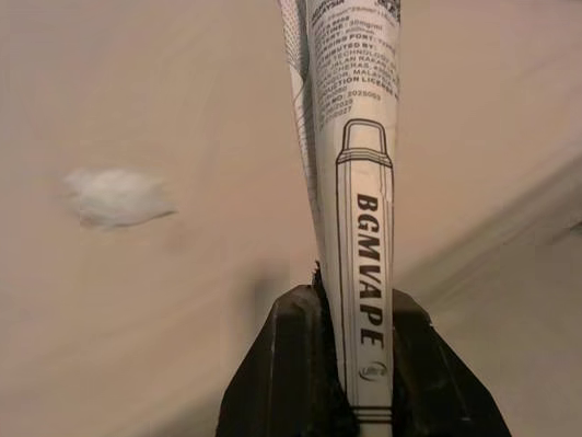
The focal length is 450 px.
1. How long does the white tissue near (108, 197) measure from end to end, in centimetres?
Approximately 8.1 cm.
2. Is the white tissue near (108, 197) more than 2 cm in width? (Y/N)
Y
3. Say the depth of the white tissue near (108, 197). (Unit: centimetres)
The depth is 37.0 cm.
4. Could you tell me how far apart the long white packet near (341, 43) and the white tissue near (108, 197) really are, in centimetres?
Roughly 32.4 cm in a straight line.
